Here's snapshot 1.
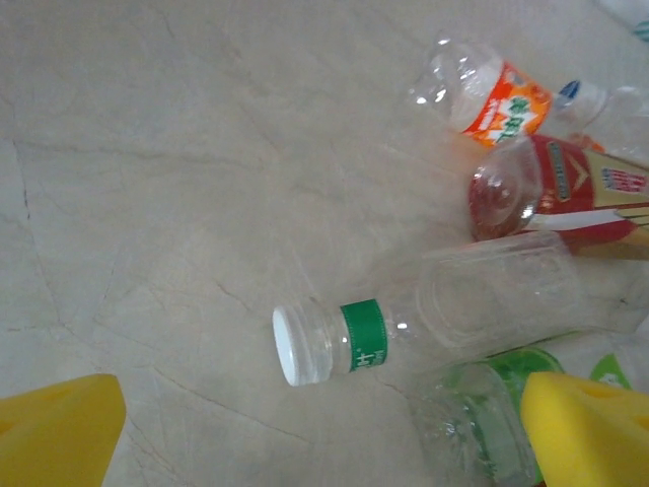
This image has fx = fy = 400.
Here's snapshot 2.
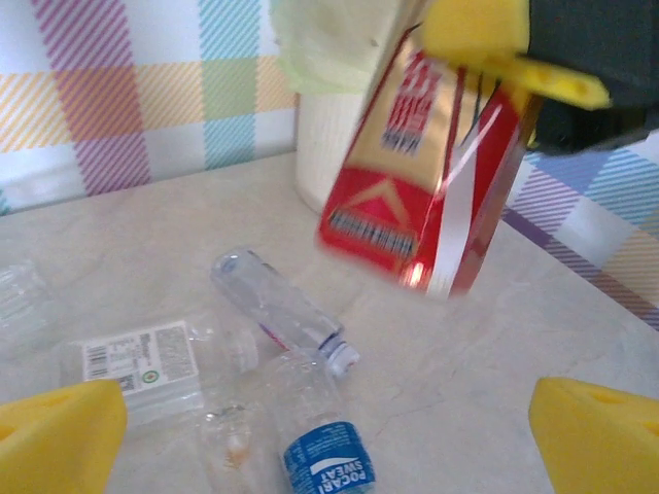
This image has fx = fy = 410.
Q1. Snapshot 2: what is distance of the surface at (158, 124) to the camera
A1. About 0.56 m.

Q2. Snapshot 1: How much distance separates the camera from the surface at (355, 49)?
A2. Roughly 0.31 m.

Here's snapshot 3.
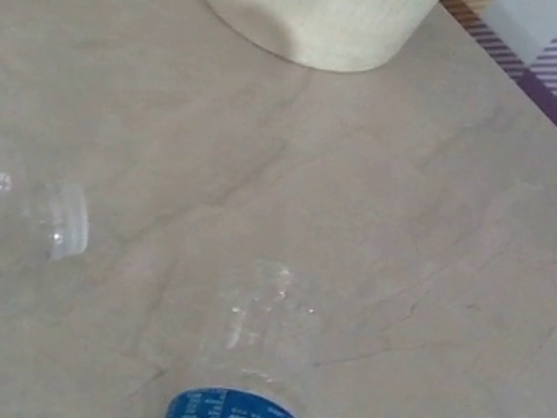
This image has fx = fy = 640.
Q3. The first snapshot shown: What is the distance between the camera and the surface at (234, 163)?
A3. It's roughly 0.25 m from the lens.

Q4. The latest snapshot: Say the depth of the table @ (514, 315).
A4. Maybe 0.45 m.

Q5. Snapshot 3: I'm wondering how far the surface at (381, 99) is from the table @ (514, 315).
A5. I get 0.21 m.

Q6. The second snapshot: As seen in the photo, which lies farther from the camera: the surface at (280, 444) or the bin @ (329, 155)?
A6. Farther: the bin @ (329, 155)

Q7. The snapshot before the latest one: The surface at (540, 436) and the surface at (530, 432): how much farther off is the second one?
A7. by 0.31 m

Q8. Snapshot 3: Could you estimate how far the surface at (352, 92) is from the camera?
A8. Somewhere near 0.53 m.

